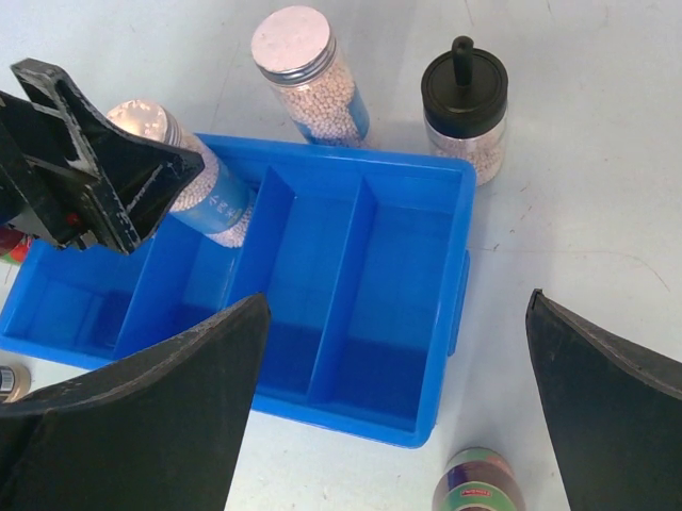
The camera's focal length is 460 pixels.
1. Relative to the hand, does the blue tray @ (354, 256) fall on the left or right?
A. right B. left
B.
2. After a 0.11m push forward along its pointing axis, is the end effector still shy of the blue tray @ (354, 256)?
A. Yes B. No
A.
